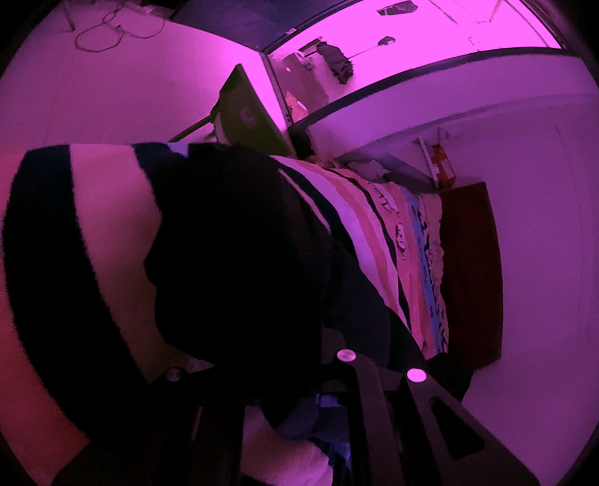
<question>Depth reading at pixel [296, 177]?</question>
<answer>27.0 centimeters.</answer>
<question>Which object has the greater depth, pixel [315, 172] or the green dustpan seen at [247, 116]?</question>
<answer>The green dustpan seen at [247, 116].</answer>
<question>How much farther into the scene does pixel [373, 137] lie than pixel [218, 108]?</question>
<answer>48.0 centimeters.</answer>
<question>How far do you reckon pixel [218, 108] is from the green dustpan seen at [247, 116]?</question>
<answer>14.3 centimeters.</answer>
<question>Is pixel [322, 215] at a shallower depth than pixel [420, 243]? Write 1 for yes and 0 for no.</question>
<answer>1</answer>
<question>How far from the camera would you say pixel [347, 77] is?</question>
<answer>160.6 centimeters.</answer>
